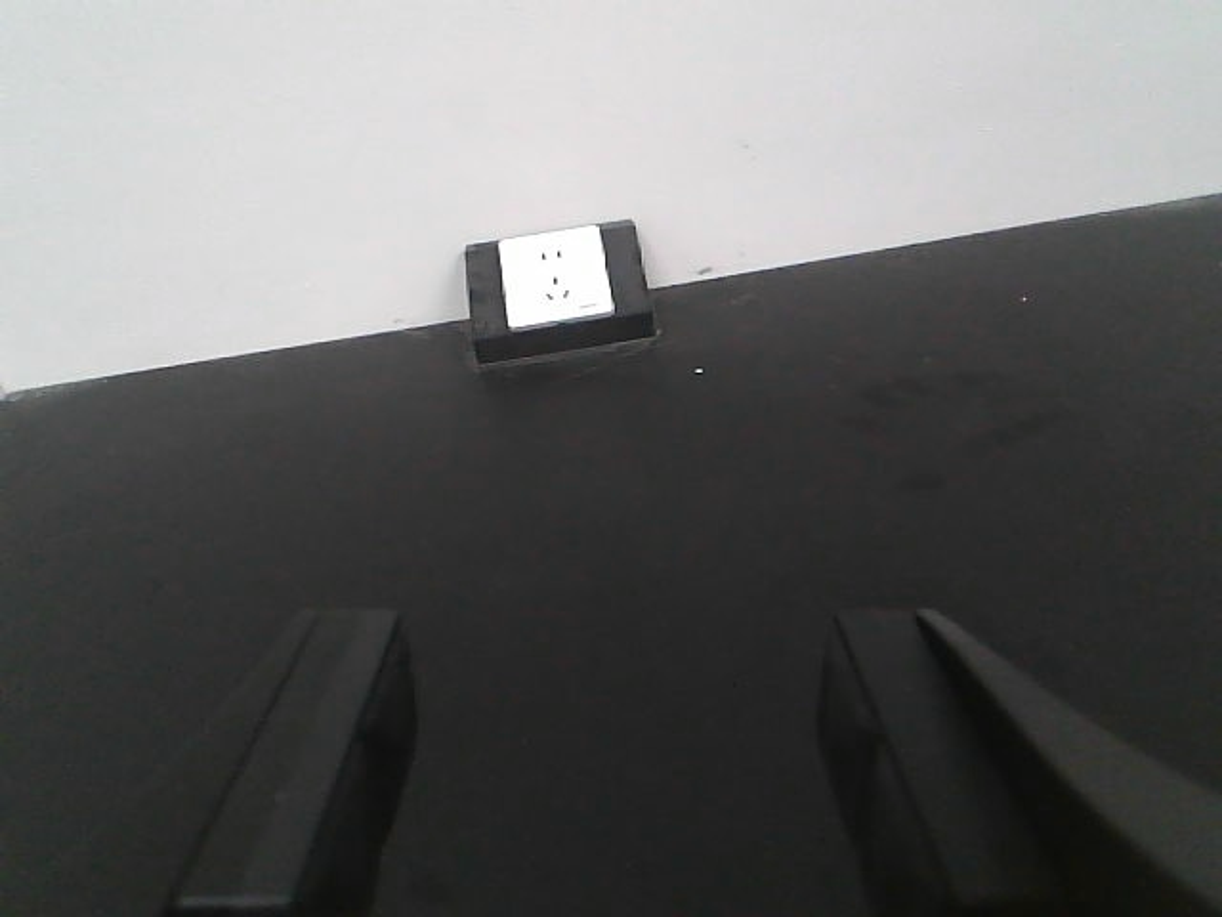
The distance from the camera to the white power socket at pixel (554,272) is 76.3 cm.
